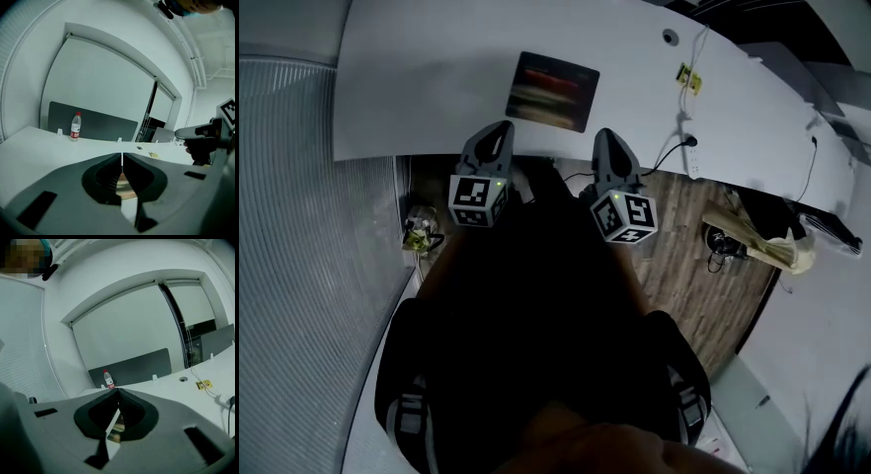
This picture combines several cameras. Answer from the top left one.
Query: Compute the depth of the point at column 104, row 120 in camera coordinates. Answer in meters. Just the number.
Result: 0.573
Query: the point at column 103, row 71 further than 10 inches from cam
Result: yes
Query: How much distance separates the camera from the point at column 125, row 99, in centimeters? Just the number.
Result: 80.0
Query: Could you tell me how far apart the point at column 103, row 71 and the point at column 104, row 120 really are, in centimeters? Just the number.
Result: 50.8
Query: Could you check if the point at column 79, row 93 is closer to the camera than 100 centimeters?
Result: yes
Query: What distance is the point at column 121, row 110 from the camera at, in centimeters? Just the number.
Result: 81.3
